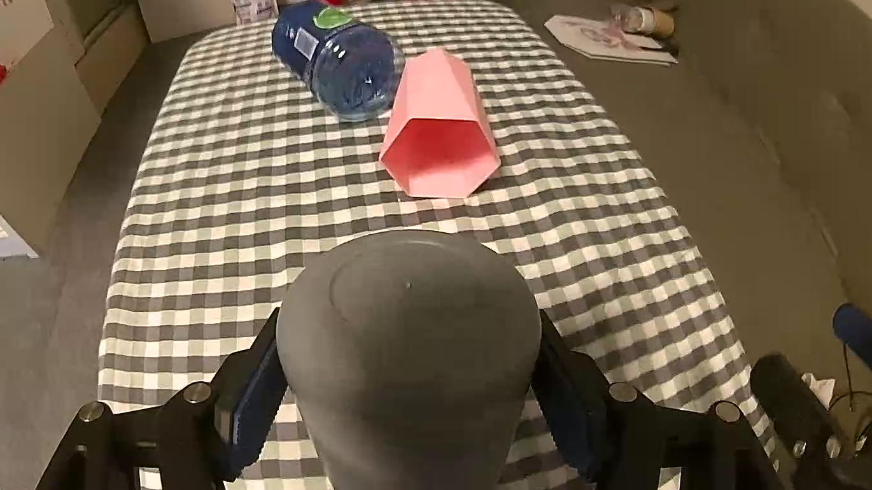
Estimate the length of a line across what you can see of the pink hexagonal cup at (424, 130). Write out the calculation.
Actual size ≈ 5.9 cm
Edges: (382, 145), (483, 111)
Size in pixels = √((483 - 382)² + (145 - 111)²) = 107 px
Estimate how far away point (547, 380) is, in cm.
8.8
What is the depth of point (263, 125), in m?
0.290
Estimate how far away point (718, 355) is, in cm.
17.1
